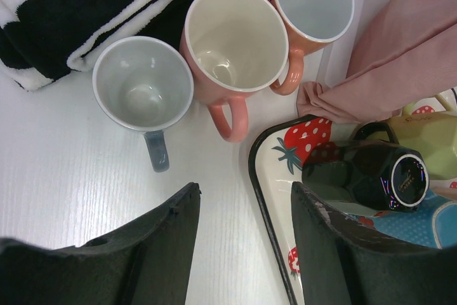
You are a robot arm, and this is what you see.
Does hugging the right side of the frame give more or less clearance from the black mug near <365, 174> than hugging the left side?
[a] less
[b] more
a
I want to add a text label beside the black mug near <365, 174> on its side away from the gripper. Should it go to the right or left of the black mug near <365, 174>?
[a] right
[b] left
a
